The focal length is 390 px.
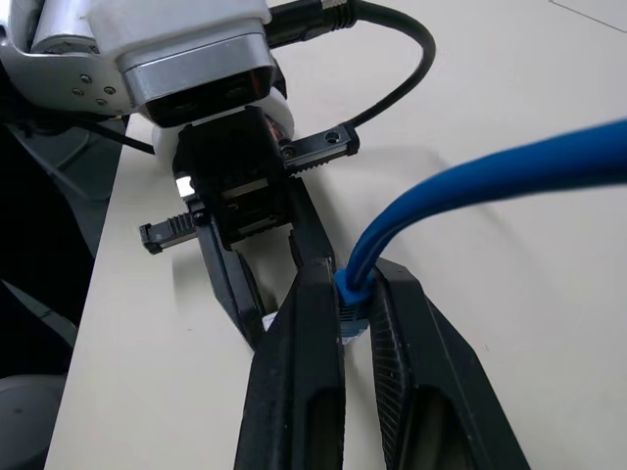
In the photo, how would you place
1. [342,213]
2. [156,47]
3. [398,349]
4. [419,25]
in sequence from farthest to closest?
[342,213] → [419,25] → [156,47] → [398,349]

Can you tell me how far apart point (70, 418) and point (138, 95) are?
0.150m

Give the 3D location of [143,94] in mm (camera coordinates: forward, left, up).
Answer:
(95, 41, 35)

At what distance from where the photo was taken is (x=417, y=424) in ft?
0.202

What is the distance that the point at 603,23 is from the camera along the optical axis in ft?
0.981

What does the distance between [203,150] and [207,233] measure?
32mm

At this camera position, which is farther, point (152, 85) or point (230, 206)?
point (230, 206)

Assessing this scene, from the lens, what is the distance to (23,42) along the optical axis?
162 mm

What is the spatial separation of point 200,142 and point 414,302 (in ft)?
0.345

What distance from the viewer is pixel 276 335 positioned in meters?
0.069

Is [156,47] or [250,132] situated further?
[250,132]

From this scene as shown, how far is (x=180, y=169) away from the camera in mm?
151

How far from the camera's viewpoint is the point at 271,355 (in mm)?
65

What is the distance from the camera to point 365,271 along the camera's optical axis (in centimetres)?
7.7

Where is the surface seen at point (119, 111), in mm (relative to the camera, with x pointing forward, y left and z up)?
(203, 101, 65)

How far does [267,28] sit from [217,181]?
0.054m

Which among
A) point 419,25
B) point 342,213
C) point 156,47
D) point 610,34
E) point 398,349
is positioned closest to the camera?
point 398,349

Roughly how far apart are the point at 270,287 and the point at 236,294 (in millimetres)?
48

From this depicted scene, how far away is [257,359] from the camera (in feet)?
0.219

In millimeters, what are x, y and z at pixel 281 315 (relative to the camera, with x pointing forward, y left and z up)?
(73, 5, -15)

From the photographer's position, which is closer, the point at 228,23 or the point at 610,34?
the point at 228,23

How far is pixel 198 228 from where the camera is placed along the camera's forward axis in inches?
5.94

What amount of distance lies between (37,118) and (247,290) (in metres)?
0.148
